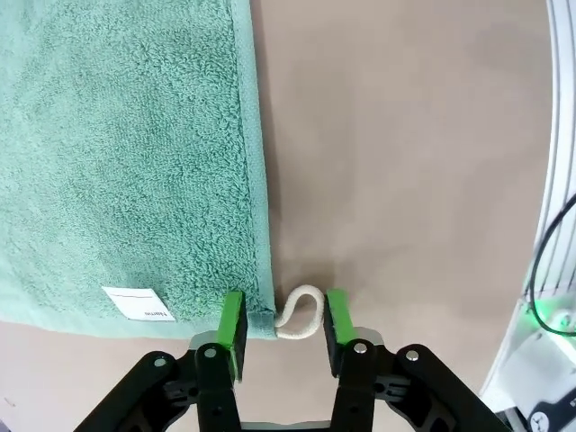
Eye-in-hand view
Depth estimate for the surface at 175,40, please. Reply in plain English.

Around 11.2 centimetres.

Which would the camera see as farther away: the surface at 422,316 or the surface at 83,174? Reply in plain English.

The surface at 422,316, it's more distant.

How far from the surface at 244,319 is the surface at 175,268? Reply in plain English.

It comes to 4.3 centimetres.

